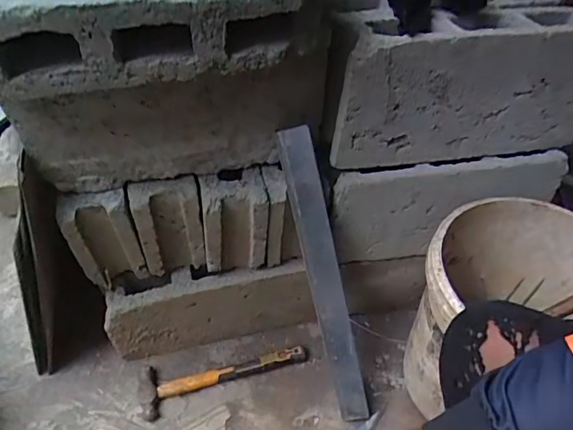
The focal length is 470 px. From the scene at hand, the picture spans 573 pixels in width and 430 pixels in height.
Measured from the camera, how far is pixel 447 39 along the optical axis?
0.613 meters

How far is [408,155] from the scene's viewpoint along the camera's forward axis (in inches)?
28.51

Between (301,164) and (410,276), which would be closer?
(301,164)

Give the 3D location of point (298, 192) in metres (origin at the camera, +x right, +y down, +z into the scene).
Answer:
(0.018, -0.033, 0.696)

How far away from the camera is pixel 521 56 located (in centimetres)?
65.6

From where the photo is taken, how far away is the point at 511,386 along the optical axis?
0.348 m

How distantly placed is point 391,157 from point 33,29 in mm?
490

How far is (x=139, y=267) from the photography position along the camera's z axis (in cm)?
78.8

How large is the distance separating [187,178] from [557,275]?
25.91 inches

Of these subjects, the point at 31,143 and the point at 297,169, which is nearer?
the point at 31,143

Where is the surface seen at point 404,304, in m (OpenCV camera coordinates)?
(0.251, 0.189, 0.998)

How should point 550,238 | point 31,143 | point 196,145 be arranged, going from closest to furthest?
point 31,143 < point 196,145 < point 550,238

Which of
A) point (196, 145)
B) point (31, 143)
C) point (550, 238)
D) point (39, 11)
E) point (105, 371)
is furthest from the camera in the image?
point (105, 371)

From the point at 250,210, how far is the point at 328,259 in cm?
14.5

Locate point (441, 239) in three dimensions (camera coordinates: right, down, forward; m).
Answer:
(0.232, 0.037, 0.706)

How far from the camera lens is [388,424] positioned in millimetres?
871

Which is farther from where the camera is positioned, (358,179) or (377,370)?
(377,370)

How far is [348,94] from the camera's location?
0.628 meters

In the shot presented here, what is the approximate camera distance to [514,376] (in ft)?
1.154

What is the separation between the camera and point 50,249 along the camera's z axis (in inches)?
31.86

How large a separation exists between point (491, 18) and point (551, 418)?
56.8 centimetres

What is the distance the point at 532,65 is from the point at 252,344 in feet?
2.306

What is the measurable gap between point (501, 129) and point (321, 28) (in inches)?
14.55
